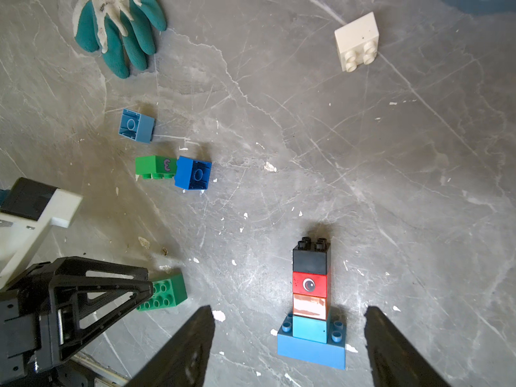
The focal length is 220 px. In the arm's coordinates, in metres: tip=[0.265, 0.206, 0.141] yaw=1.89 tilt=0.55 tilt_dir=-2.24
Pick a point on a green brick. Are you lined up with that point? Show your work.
Green brick: pixel (168, 296)
Where the gripper would land: (323, 254)
Gap right in the image ≈ -0.186 m
Gap up in the image ≈ -0.067 m
Image right, in the arm's axes = (cos(yaw), sin(yaw)) = (cos(1.89), sin(1.89)) = (-0.314, 0.949)
Image up, in the arm's axes = (-sin(yaw), cos(yaw)) = (-0.949, -0.314)
Move = gap right · image right + gap up · image up = -0.186 · (-0.314, 0.949) + (-0.067) · (-0.949, -0.314) = (0.122, -0.155) m
Target = tip + move = (0.265, 0.206) + (0.122, -0.155) = (0.387, 0.051) m
Length of the move = √(0.122² + (-0.155)²) = 0.197 m
Lined up (within 0.02 m)? 0.197 ≥ 0.02, so no
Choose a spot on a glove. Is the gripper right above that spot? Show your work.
Glove: pixel (102, 18)
Where the gripper would land: (323, 254)
Gap right in the image ≈ -0.285 m
Gap up in the image ≈ 0.259 m
Image right, in the arm's axes = (cos(yaw), sin(yaw)) = (cos(1.89), sin(1.89)) = (-0.314, 0.949)
Image up, in the arm's axes = (-sin(yaw), cos(yaw)) = (-0.949, -0.314)
Move = gap right · image right + gap up · image up = -0.285 · (-0.314, 0.949) + 0.259 · (-0.949, -0.314) = (-0.156, -0.352) m
Target = tip + move = (0.265, 0.206) + (-0.156, -0.352) = (0.109, -0.146) m
Length of the move = √((-0.156)² + (-0.352)²) = 0.385 m
Lined up (within 0.02 m)? 0.385 ≥ 0.02, so no
